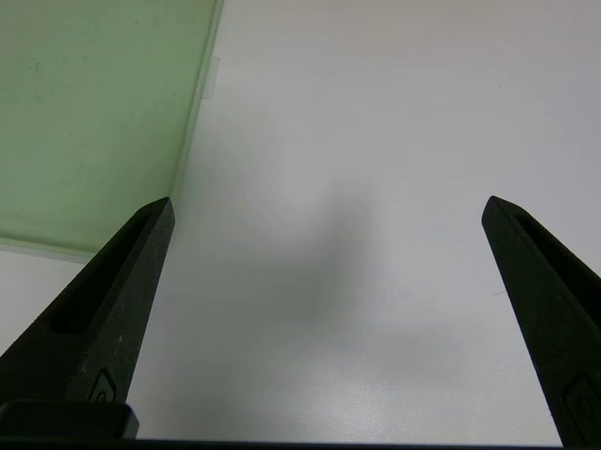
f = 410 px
Prompt: what is distance of the surface at (310,286) to the camera
A rough figure will do. Spell it out.
Response: two hundred twenty-nine millimetres

Prompt: Depth comparison between the large green tray at (39,112) and the surface at (158,240): which is farther?
Response: the large green tray at (39,112)

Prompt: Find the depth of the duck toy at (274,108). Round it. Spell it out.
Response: no duck toy in this image

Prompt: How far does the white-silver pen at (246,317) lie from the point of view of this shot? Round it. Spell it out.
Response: can't see any white-silver pen

